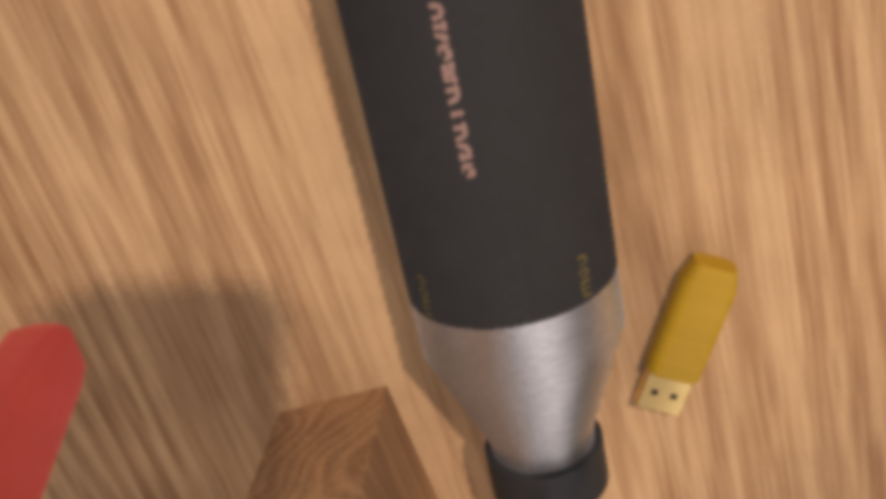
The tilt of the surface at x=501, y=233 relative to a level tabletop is 5°.
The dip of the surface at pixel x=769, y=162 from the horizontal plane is 0°.
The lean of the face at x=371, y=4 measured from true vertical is 54°.
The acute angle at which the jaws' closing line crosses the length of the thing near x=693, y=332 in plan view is 76°.
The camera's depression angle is 62°.
